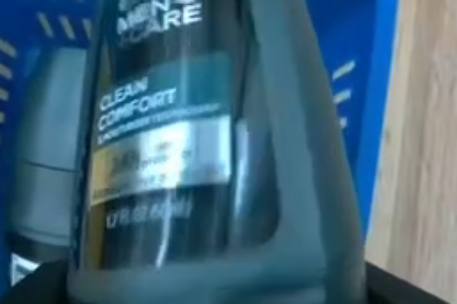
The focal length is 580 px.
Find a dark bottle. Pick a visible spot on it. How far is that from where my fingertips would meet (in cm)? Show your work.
Where the fingertips would meet: at (205, 273), depth ≈ 11.0 cm
Dark bottle: at (216, 281), depth ≈ 7.4 cm
Ahead = object depth − fingertip depth = 7.4 − 11.0 = -3.6 cm
Right of the fingertips ≈ -0.2 cm
Down from the fingertips ≈ -0.5 cm
Straight-line distance = √(ahead² + right² + down²) = √((-3.6)² + (-0.2)² + (-0.5)²) = 3.6 cm
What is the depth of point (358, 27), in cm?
13.2
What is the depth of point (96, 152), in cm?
9.0
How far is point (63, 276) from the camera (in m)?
0.095
